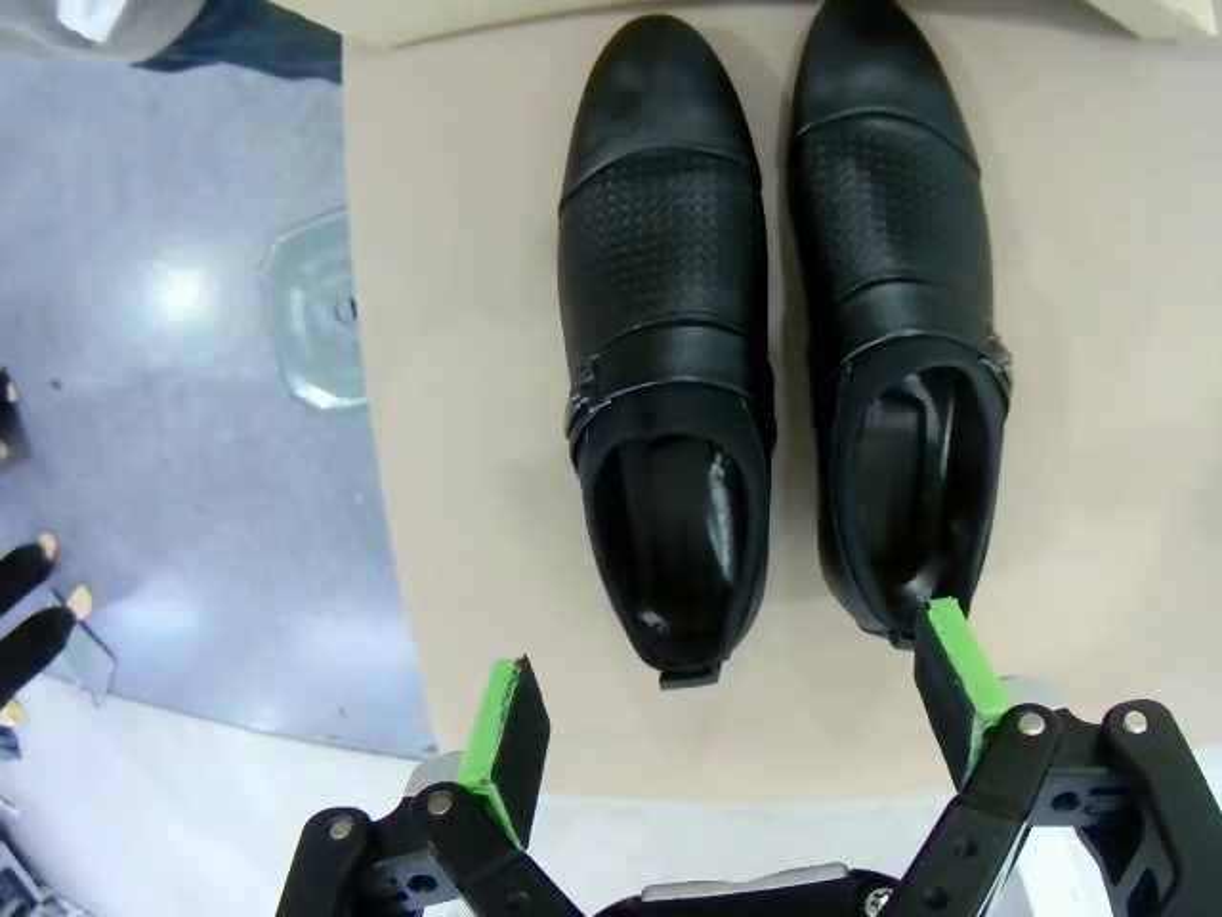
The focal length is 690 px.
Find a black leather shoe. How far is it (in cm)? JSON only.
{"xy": [663, 258], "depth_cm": 24.5}
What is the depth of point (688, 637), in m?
0.26
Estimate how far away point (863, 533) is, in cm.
24.7
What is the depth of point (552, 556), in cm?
36.2
